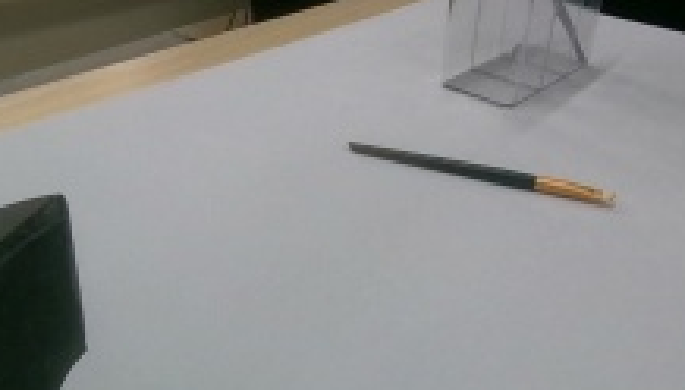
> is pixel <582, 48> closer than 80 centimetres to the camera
Yes.
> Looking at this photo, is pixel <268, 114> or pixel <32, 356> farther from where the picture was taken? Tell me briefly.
Pixel <268, 114>, by depth.
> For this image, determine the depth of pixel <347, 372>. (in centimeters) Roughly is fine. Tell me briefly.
25 centimetres from the camera.
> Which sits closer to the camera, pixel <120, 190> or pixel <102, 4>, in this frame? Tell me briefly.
Pixel <120, 190>, I think.
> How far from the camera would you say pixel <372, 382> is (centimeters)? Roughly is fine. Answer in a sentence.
I'd say 25 centimetres.
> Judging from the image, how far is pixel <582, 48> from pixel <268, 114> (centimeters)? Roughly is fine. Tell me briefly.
About 25 centimetres apart.
